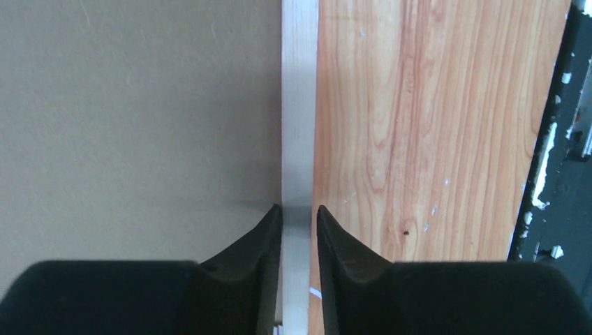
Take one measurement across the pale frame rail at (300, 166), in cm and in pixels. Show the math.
Physical size: about 1.5 cm
Edge pixels: (281, 166), (312, 167)
Size in pixels = sqrt((312 - 281)^2 + (167 - 166)^2) = 31 px
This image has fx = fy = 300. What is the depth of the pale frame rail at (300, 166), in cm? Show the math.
Depth = focal length * physical size / size in pixels = 300 * 1.5 / 31 = 14.5 cm
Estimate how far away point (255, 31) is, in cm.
13.3
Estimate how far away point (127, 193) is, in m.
0.16
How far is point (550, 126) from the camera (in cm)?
14.1
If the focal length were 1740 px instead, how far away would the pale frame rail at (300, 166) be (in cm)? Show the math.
Depth = focal length * physical size / size in pixels = 1740 * 1.5 / 31 = 84.2 cm
